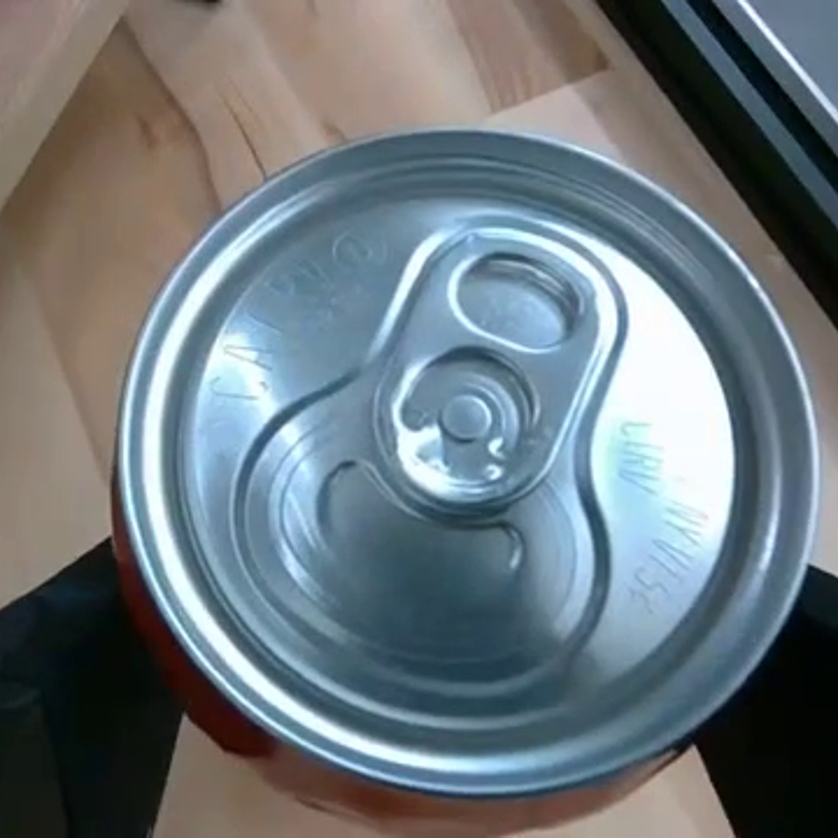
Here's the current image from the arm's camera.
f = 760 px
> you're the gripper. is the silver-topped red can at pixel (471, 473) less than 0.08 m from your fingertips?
Yes
